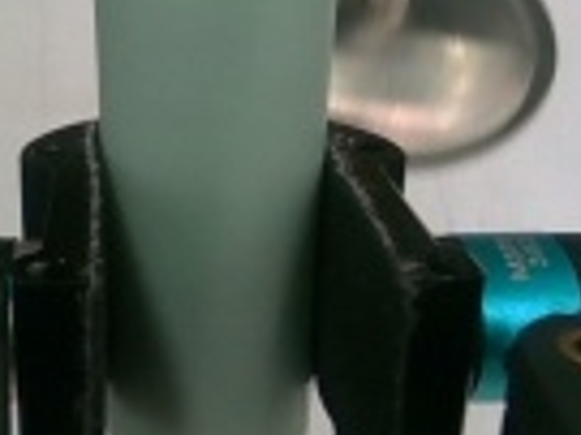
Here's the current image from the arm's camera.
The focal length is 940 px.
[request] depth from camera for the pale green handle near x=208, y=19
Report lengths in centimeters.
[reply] 8.0 centimeters
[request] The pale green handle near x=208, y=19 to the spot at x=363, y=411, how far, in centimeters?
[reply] 3.8 centimeters
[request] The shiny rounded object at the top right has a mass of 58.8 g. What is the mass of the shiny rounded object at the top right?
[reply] Its mass is 58.8 g.
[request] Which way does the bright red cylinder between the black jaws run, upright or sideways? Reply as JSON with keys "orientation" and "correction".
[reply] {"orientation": "upright", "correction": "The cylinder between the jaws is a muted green, not bright red."}
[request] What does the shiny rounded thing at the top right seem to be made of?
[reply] It seems to be made of polished metal.
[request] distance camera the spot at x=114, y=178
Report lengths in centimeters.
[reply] 9.0 centimeters
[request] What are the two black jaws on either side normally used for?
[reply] Gripping and holding objects
